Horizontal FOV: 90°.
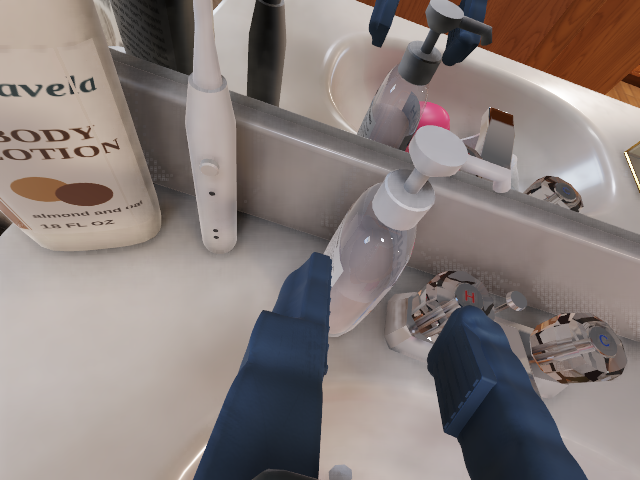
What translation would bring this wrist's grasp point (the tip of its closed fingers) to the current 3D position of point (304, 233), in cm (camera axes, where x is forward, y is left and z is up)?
(16.1, 1.6, 2.8)

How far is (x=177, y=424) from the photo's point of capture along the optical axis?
211mm

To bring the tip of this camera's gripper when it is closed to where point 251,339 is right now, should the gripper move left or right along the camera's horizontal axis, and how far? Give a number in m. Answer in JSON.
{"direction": "left", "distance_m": 0.019}

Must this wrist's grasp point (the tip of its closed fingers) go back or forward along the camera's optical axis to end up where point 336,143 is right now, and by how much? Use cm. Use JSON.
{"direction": "forward", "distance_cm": 7.7}

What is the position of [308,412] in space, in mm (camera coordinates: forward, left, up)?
(65, 2, -35)

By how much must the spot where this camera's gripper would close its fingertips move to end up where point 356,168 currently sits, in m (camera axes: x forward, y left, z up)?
(0.078, -0.024, 0.073)

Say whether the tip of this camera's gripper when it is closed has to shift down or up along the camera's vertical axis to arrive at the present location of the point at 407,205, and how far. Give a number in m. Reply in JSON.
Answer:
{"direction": "up", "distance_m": 0.038}

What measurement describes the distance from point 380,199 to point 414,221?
0.020 m

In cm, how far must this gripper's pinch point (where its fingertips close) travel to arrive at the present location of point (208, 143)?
9.9

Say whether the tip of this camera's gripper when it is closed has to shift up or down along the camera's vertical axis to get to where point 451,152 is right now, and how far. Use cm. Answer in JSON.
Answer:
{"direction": "up", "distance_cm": 5.8}

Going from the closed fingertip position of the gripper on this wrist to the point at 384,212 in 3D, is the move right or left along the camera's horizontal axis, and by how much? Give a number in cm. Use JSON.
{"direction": "right", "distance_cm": 3.1}

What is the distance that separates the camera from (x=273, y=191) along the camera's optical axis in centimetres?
26.9

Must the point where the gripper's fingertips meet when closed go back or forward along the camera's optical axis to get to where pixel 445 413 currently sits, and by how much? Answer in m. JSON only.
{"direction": "back", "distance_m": 0.035}

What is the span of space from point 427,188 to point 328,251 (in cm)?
8.6

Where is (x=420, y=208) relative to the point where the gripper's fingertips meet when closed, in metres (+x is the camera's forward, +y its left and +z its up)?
(0.003, -0.046, 0.037)

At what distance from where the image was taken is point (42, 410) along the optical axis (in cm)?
20.0

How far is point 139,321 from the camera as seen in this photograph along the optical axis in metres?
0.238

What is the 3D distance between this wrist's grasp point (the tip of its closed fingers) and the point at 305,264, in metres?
0.019

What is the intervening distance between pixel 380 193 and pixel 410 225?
2.3cm

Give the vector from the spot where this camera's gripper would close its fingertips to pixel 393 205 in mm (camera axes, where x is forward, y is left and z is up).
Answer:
(4, -34, 38)
